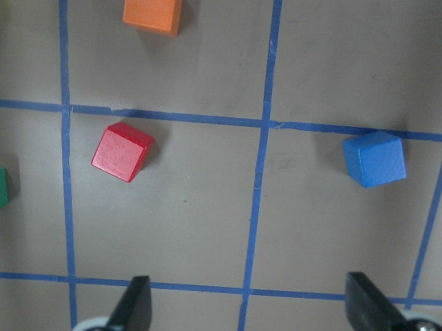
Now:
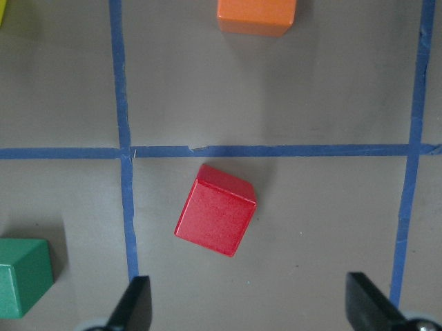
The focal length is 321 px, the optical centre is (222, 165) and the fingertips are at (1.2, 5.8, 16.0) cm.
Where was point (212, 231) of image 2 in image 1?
[116, 164]
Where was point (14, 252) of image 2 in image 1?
out of view
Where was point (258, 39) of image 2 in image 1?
[160, 37]
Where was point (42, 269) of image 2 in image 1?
[0, 189]
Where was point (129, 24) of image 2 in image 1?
[72, 17]
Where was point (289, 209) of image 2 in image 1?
[180, 159]
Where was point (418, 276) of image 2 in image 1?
[269, 215]
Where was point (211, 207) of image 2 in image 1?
[116, 147]
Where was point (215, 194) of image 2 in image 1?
[119, 138]
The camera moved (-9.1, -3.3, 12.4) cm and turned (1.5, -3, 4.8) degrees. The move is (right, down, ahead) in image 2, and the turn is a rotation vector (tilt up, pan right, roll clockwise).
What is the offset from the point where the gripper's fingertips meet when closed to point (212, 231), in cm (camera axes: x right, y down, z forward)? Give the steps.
In image 1: (116, 164)
Lens distortion: small
Corrected for the turn = (116, 164) rotated by (-1.5, 3, -4.8) degrees = (135, 180)
Shift in x = 135 - 212 = -77 px
Pixels from centre = 135 - 222 = -87 px
Depth = (focal length * move right - pixels from centre * move ahead) / shift = (321 * (-9.1) - (-87) * 12.4) / (-77) = (-2921.1 - (-1078.8)) / (-77) = -1842.3 / (-77) = 23.9 cm
Right of the camera = (x - centre x) * depth / focal length = (212 - 222) * 23.9 / 321 = -0.7 cm
Down from the camera = (y - centre y) * depth / focal length = (231 - 165) * 23.9 / 321 = 4.9 cm
Offset = (right, down, depth) - fingertips = (-0.7, 4.9, 23.9) - (1.2, 5.8, 16.0) = (-1.9, -0.9, 7.9) cm
Is that point where the fingertips would close? no
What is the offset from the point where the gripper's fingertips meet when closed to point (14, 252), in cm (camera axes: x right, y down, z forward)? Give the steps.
In image 1: out of view, so can't triangulate
Estimated depth: about 27.0 cm
Right of the camera = (x - centre x) * depth / focal length = (14 - 222) * 27.0 / 321 = -17.5 cm
Down from the camera = (y - centre y) * depth / focal length = (252 - 165) * 27.0 / 321 = 7.3 cm
Offset = (right, down, depth) - fingertips = (-17.5, 7.3, 27.0) - (1.2, 5.8, 16.0) = (-18.7, 1.5, 11.0) cm
Is that point where the fingertips would close? no
